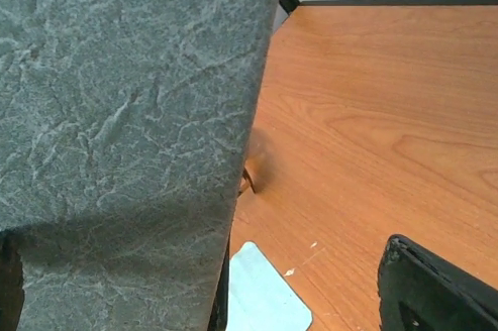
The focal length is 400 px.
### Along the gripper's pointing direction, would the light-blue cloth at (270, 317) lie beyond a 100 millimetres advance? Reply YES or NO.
YES

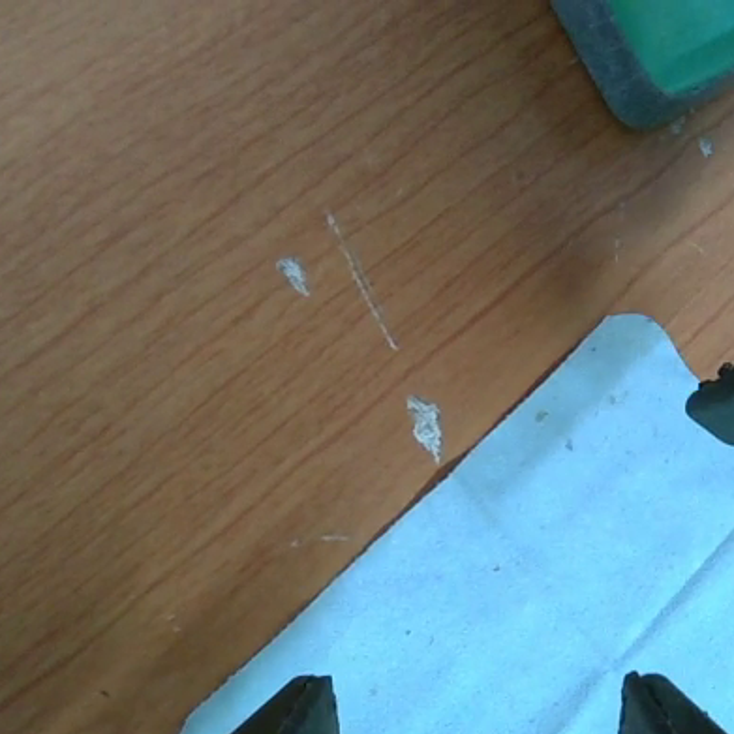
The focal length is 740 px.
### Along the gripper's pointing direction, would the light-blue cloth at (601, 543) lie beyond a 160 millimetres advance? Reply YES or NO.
NO

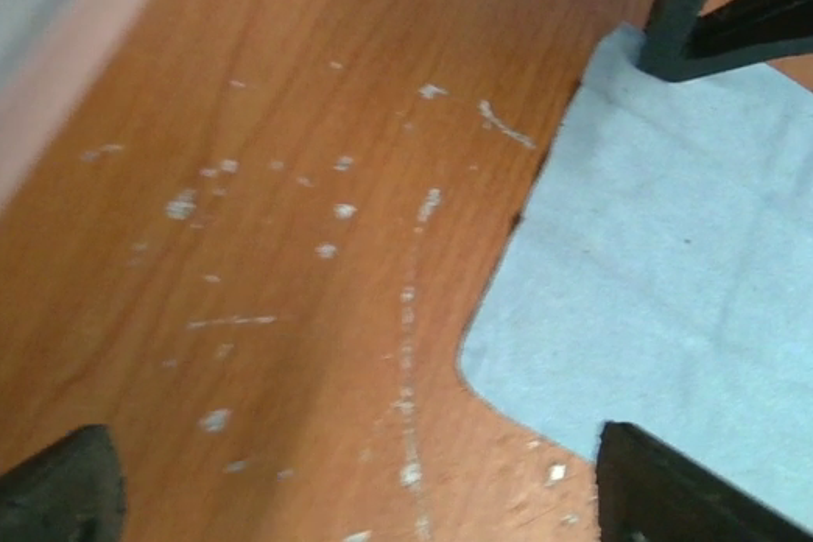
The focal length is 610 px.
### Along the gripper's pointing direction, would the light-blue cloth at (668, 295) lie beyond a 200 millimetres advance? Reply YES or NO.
NO

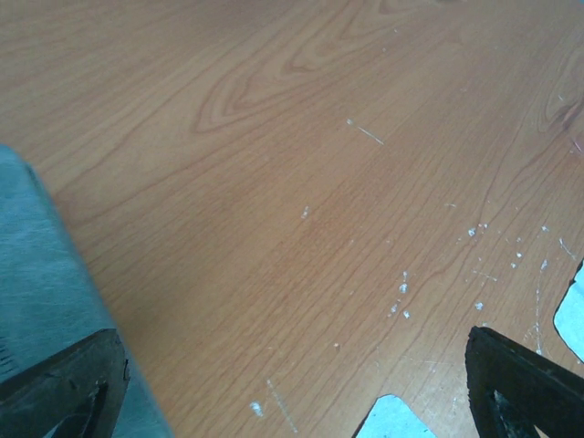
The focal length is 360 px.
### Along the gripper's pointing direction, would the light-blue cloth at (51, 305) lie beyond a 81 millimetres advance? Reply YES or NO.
NO

